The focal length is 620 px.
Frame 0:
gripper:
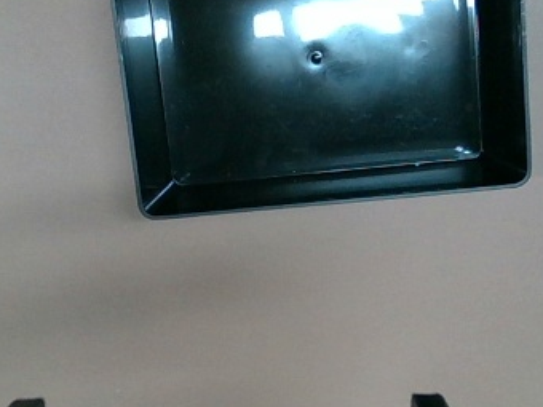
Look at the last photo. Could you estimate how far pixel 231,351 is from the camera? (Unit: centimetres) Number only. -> 64.7
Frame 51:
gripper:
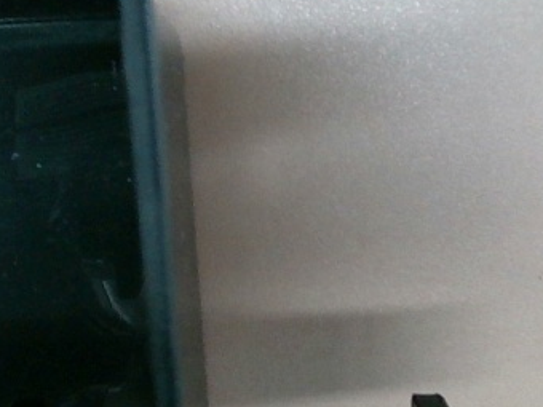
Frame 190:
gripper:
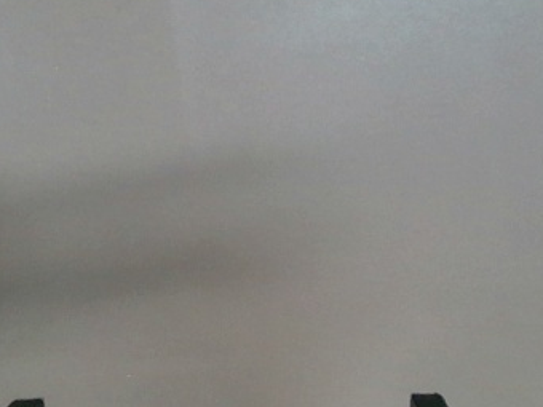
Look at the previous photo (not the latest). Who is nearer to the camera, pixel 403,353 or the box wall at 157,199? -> box wall at 157,199
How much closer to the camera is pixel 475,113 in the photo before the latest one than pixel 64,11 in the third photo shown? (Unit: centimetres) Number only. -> 40.9
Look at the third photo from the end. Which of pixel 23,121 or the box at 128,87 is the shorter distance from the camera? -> box at 128,87
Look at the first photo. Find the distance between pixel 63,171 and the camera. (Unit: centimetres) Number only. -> 61.9
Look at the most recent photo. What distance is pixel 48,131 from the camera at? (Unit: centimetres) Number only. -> 62.3
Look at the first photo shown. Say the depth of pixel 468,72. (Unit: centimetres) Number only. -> 57.9
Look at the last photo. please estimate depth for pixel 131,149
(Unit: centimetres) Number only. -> 62.3
